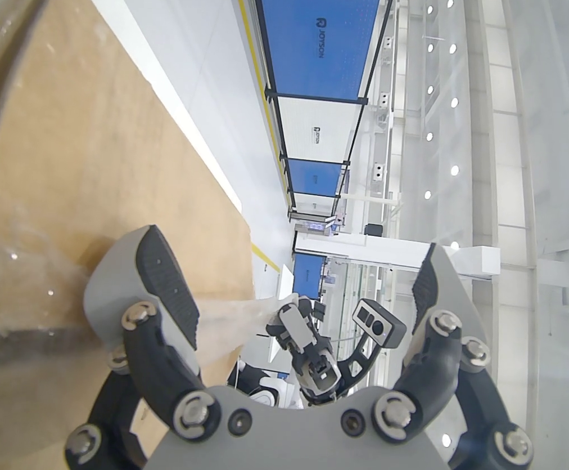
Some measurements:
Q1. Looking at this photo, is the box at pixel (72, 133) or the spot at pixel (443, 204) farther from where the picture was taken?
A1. the spot at pixel (443, 204)

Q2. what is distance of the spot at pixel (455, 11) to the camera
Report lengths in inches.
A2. about 261 in

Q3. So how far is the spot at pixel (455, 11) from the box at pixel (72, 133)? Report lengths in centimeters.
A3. about 1008 cm

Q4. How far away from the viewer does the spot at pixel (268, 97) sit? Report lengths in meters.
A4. about 3.04 m

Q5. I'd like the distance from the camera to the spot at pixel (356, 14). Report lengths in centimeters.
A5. about 201 cm

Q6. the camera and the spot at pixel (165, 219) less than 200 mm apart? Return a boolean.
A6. true

